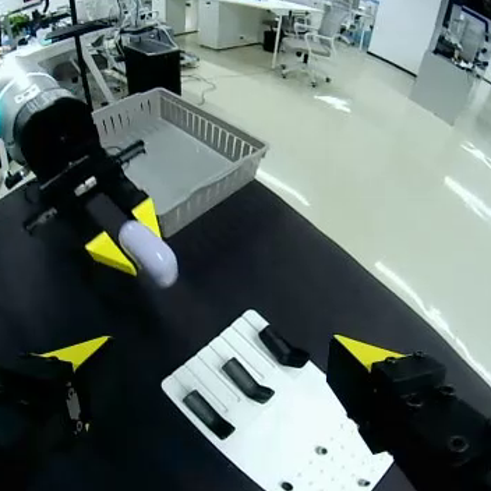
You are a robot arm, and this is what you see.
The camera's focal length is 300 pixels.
Q1. Does a 5 cm opening suffice to grasp the case @ (147, 254) across its width?
A1. Yes

Q2. What depth would a depth sensor at the camera report for the box @ (179, 163) in cm? Leave out the unit.
A2. 56.1

Q3. Give me the depth of the white board @ (286, 434). Report lengths in cm. Leave out the unit.
A3. 28.5

Q4. Looking at this photo, what's the depth of the case @ (147, 254) in cm? Leave out the unit.
A4. 19.5

